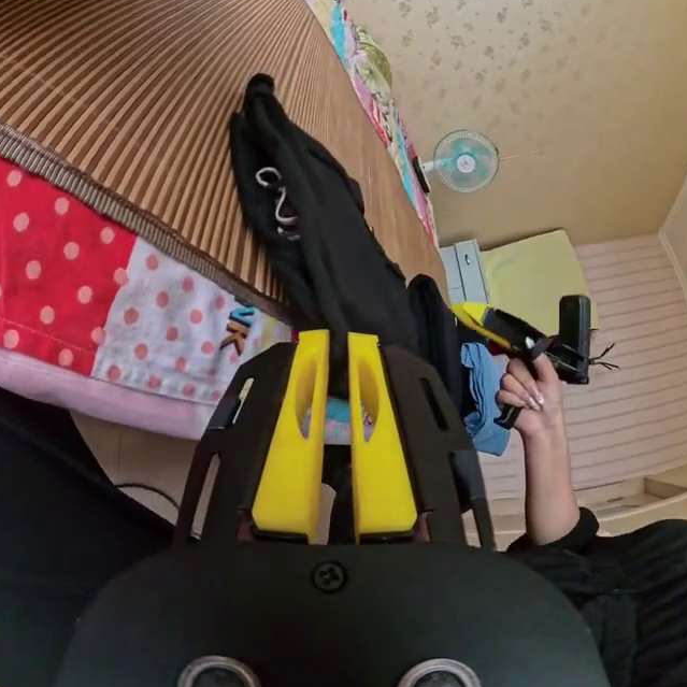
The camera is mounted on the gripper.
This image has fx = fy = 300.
**Give the depth of the spot at column 286, row 105 relative to the camera. Use meters. Format: JSON**
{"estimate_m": 0.348}

**Give the depth of the spot at column 525, row 227 relative to the camera. Use meters. Format: JSON**
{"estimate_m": 2.388}

**Give the depth of the spot at column 587, row 175 relative to the camera. Use meters. Format: JSON**
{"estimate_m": 1.692}

**Give the depth of the spot at column 152, row 141 relative to the camera. Use meters. Format: JSON**
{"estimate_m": 0.153}

**Give the depth of the spot at column 154, row 152 relative to the camera. Use meters. Format: JSON**
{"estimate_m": 0.155}

**Give the depth of the spot at column 348, row 128 relative to the camera. Use meters. Format: JSON**
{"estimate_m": 0.595}

**Please report the distance between the lens and the spot at column 606, row 305. Use meters. Format: JSON**
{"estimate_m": 2.240}

